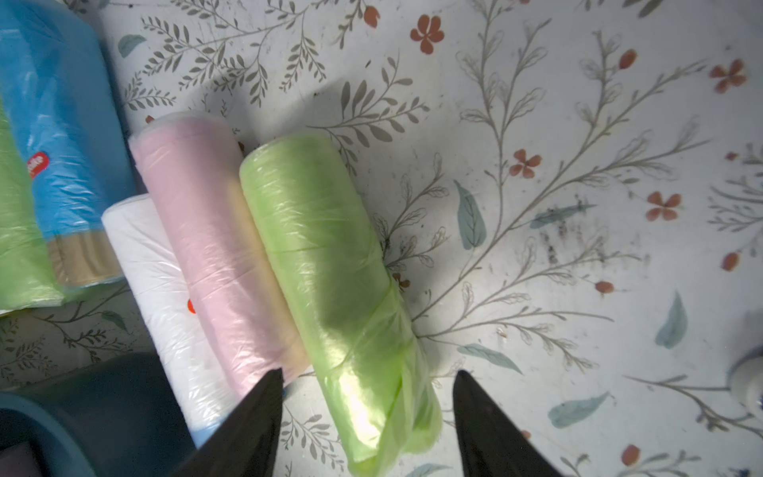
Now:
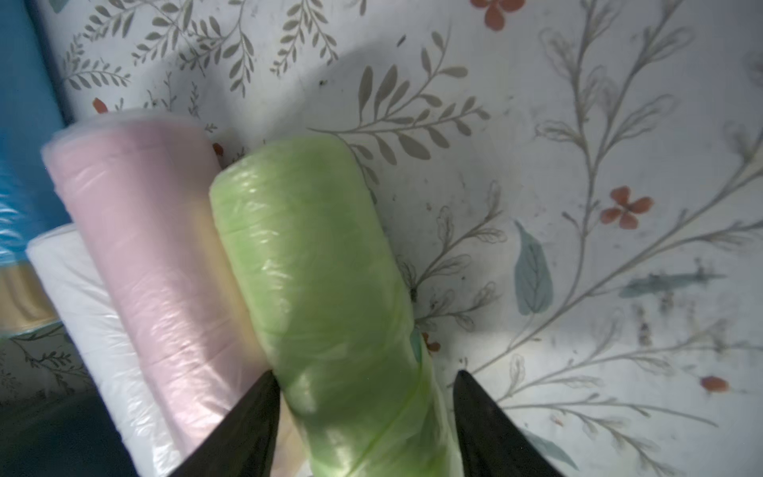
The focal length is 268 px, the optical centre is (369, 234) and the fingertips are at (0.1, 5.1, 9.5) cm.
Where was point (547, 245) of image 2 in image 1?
[477, 195]
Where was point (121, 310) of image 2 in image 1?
[176, 245]
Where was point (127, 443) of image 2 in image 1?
[168, 367]
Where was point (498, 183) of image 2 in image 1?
[439, 154]
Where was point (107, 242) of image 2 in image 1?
[170, 196]
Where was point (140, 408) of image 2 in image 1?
[181, 334]
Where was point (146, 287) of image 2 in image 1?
[196, 226]
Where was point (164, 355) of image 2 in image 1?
[206, 274]
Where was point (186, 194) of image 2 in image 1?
[221, 168]
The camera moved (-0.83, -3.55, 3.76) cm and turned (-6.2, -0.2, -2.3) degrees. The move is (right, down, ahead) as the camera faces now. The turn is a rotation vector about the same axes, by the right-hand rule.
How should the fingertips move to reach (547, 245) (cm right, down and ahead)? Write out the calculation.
In image 1: (477, 195)
Lens distortion: small
With the camera's turn undone = (477, 195) rotated by (6.2, 0.2, 2.3) degrees = (482, 169)
Disparity in y = 169 − 245 = -76 px
Pixels from centre = 169 − 234 = -65 px
Depth = (focal length × move down − pixels from centre × move ahead) ÷ disparity = (268 × (-3.55) − (-65) × 3.76) ÷ (-76) = (-951.4 − (-244.4)) ÷ (-76) = -707 ÷ (-76) = 9.3 cm
Right of the camera = (x − centre x) × depth ÷ focal length = (547 − 369) × 9.3 ÷ 268 = 6.2 cm
Down from the camera = (y − centre y) × depth ÷ focal length = (245 − 234) × 9.3 ÷ 268 = 0.4 cm
From the fingertips = (right, down, depth) − fingertips = (6.2, 0.4, 9.3) − (0.1, 5.1, 9.5) = (6.1, -4.7, -0.2) cm
Between the fingers? no
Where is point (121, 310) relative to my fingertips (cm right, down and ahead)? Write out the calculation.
In image 1: (176, 245)
Lens distortion: small
With the camera's turn undone = (176, 245) rotated by (6.2, 0.2, 2.3) degrees = (177, 208)
Disparity in y = 208 − 310 = -102 px
Pixels from centre = 208 − 234 = -26 px
Depth = (focal length × move down − pixels from centre × move ahead) ÷ disparity = (268 × (-3.55) − (-26) × 3.76) ÷ (-102) = (-951.4 − (-97.76)) ÷ (-102) = -853.64 ÷ (-102) = 8.4 cm
Right of the camera ≈ -7.8 cm
Down from the camera ≈ 2.2 cm
From the fingertips = (right, down, depth) − fingertips = (-7.8, 2.2, 8.4) − (0.1, 5.1, 9.5) = (-7.9, -2.9, -1.1) cm
Between the fingers? no
